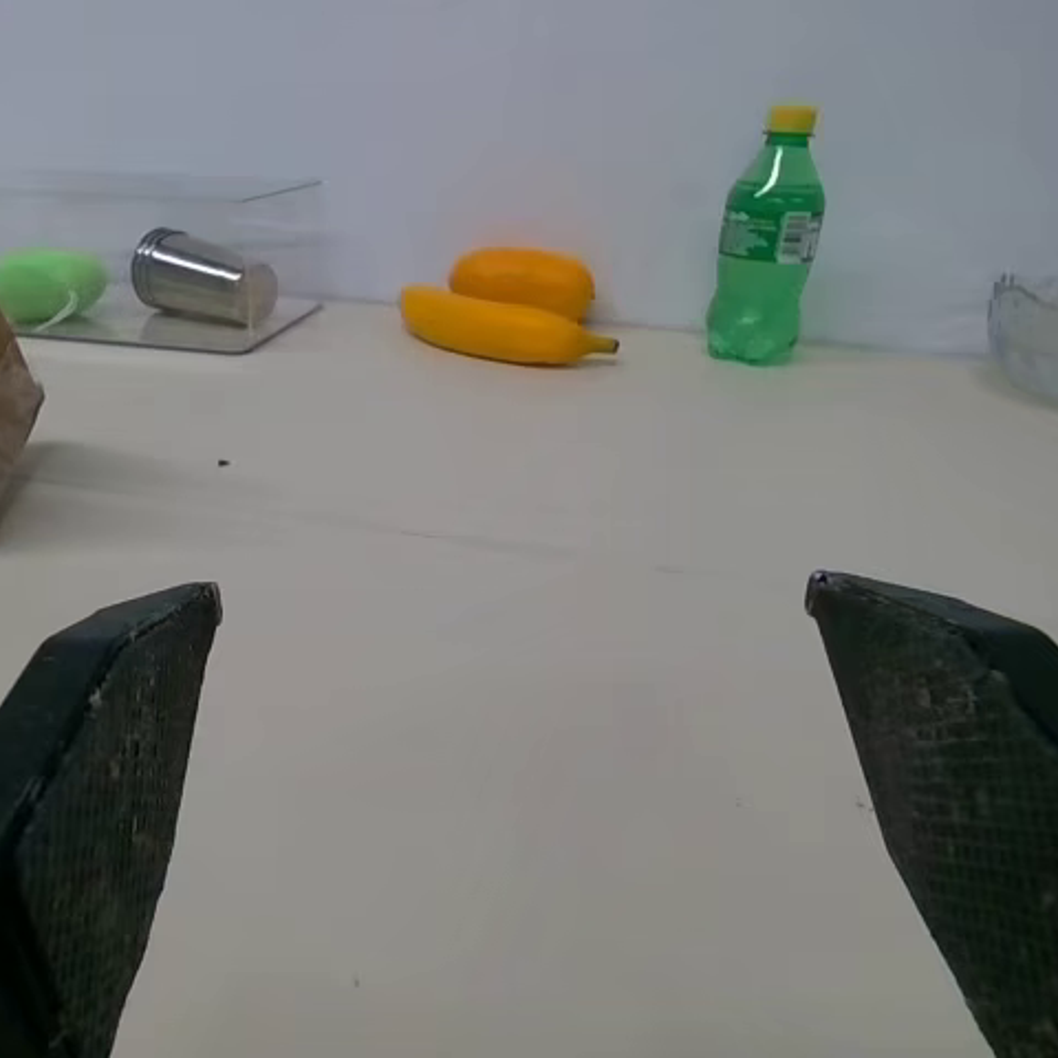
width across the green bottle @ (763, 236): 6 centimeters
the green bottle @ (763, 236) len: 16 centimeters
